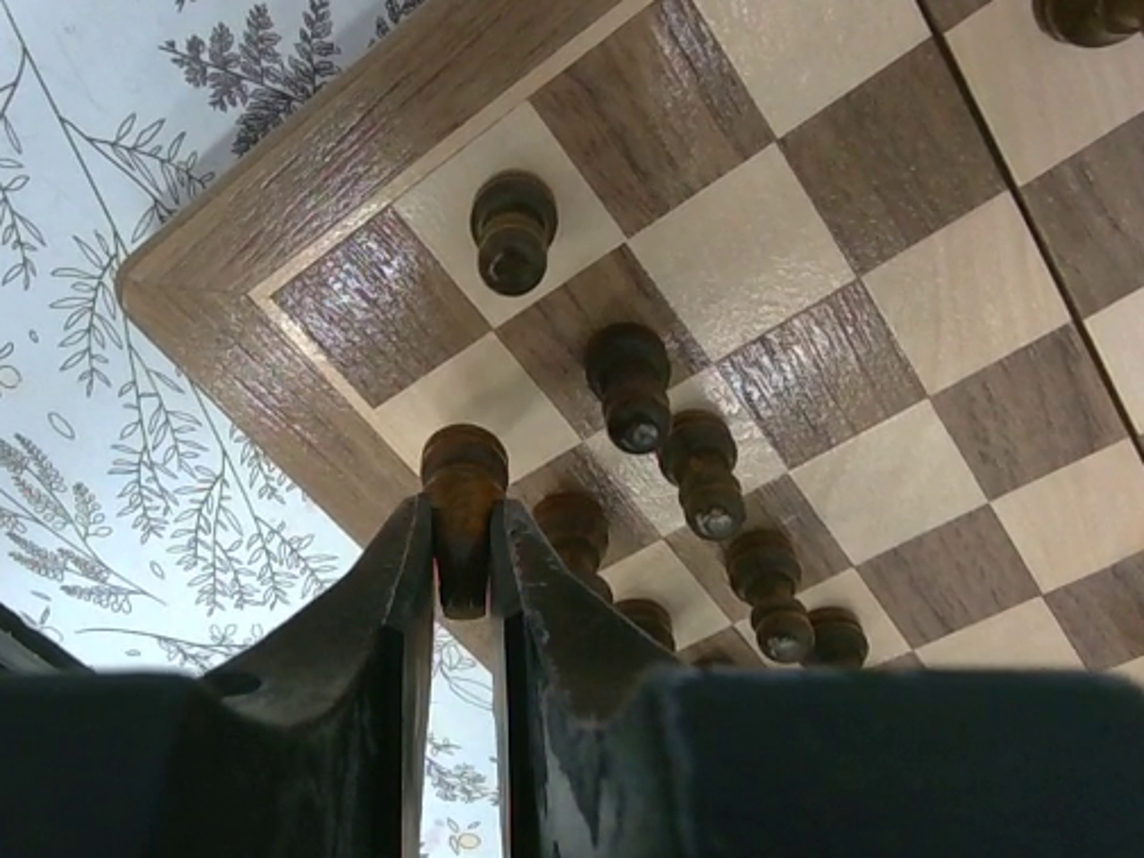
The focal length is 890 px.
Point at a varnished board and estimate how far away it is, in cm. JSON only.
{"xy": [702, 44], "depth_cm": 14.2}
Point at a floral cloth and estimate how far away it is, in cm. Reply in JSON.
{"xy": [7, 55], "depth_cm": 17.3}
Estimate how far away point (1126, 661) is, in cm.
20.2
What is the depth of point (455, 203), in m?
0.16
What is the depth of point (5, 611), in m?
0.25
